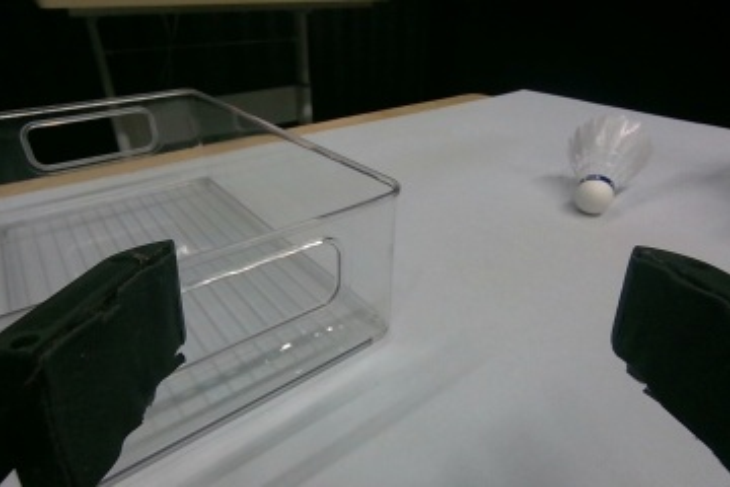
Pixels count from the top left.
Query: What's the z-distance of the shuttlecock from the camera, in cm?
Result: ~33.2 centimetres
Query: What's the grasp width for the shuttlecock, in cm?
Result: ~5.5 centimetres
